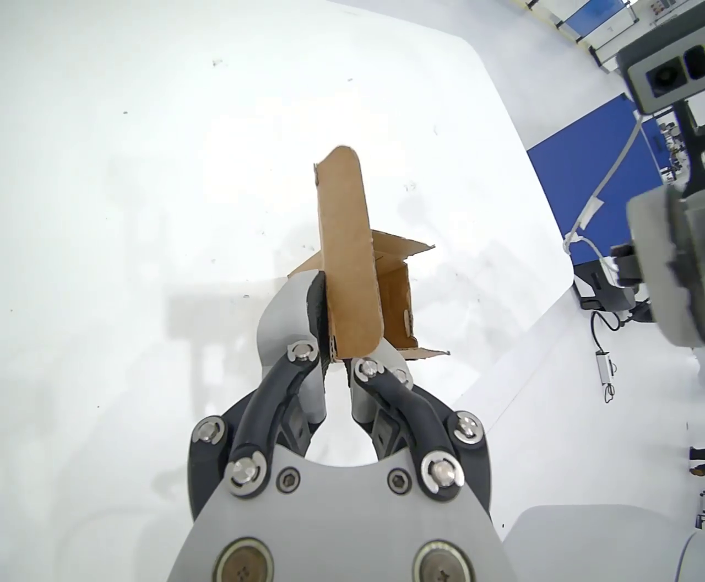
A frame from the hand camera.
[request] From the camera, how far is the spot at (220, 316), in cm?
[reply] 21.9 cm
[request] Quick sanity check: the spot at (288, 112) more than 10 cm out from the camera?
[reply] Yes
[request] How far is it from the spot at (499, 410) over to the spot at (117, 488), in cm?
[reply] 163.0 cm
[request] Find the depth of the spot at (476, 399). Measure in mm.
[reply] 1313 mm
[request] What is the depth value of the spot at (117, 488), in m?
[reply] 0.160 m
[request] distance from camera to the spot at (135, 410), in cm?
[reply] 17.7 cm
